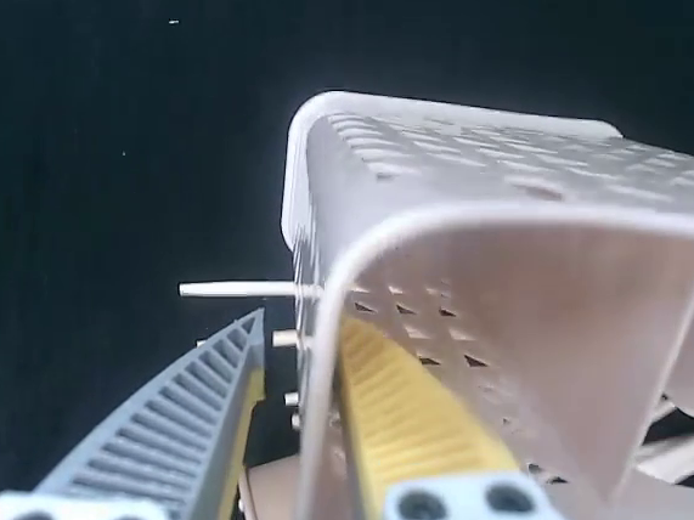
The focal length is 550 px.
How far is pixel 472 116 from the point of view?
245 mm

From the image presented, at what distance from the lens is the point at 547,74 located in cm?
25.3

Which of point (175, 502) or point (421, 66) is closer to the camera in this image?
point (175, 502)

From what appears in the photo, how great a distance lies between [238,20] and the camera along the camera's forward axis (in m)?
0.233

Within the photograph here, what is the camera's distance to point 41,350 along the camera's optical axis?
22.9cm

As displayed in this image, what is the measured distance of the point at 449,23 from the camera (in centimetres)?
24.5

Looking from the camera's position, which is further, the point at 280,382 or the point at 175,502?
the point at 280,382

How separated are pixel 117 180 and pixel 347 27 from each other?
0.389 ft

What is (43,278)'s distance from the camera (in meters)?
0.229

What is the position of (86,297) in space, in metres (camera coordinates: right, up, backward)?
(-0.110, -0.016, -0.231)

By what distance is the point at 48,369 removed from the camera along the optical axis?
229 mm

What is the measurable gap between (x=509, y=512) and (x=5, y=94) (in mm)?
241

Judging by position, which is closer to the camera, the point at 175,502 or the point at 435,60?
the point at 175,502

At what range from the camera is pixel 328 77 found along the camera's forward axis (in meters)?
0.240

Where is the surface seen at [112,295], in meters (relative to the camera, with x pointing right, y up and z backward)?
(-0.099, -0.015, -0.232)

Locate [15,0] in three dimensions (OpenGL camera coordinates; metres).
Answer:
(-0.136, 0.106, -0.220)

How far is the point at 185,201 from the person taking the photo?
234 mm

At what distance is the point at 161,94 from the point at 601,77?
0.647ft

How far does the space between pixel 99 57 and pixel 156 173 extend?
0.053 metres

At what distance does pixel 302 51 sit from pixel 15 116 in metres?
0.122

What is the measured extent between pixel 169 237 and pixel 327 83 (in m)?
0.096
